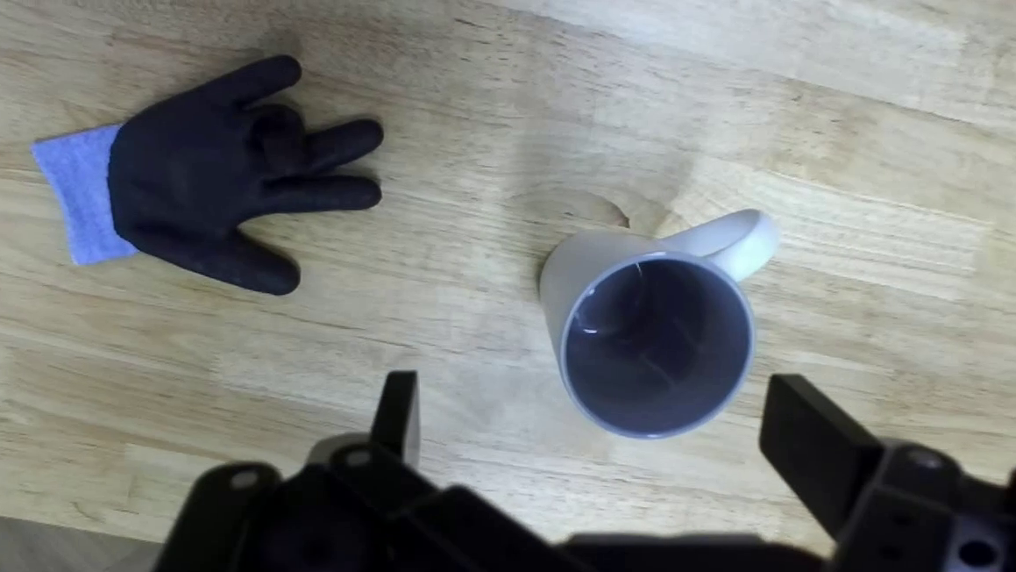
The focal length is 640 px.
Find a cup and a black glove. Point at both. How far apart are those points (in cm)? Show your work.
Cup: pixel (655, 346), depth ≈ 34.8 cm
Black glove: pixel (181, 180), depth ≈ 35.7 cm
Difference in the image plane ≈ 27.6 cm
Depth difference = 35.7 − 34.8 = 0.9 cm
Total distance = √(difference in the image plane² + depth difference²) = √(27.6² + 0.9²) = 27.6 cm
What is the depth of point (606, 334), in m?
0.389
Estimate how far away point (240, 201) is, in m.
0.363
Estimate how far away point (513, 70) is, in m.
0.362
